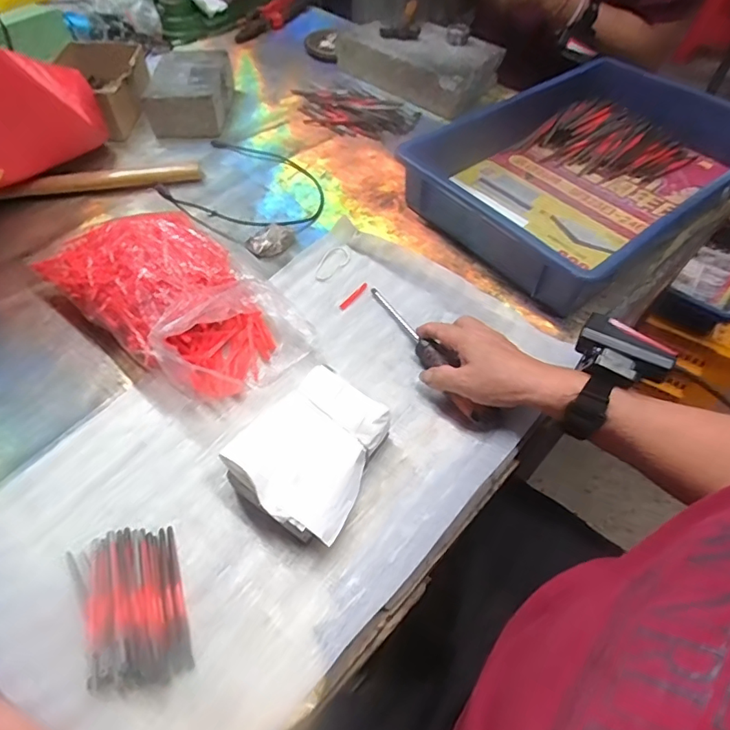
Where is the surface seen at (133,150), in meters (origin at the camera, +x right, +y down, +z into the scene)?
(-0.337, -0.313, 0.752)

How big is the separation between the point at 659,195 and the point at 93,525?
749 mm

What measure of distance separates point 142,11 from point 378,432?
3.173 ft

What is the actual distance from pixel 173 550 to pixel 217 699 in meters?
0.112

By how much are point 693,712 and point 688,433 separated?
228 mm

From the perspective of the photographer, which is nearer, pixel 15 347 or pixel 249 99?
pixel 15 347

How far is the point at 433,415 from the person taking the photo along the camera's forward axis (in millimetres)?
475

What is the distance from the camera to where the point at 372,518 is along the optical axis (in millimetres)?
416

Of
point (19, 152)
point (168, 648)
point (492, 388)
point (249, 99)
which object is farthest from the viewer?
point (249, 99)

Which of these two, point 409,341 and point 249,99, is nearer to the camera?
point 409,341

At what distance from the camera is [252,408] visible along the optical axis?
1.569 ft

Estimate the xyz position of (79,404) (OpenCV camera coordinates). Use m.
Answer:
(-0.271, 0.037, 0.490)

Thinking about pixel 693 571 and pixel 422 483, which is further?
pixel 422 483

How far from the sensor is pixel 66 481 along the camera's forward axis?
436 mm

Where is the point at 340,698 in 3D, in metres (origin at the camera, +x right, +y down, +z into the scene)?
(-0.018, 0.242, 0.375)

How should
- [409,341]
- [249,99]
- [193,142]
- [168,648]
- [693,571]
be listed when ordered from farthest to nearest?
[249,99] → [193,142] → [409,341] → [168,648] → [693,571]

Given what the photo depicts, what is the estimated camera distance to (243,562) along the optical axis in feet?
1.297

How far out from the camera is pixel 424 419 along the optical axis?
0.473 metres

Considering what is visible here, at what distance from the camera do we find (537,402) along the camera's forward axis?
41.0 cm

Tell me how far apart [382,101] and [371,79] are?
100 millimetres

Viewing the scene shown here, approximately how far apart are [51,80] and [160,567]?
2.080 ft

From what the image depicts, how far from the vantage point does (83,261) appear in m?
0.514

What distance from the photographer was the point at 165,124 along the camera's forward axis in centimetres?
74.8
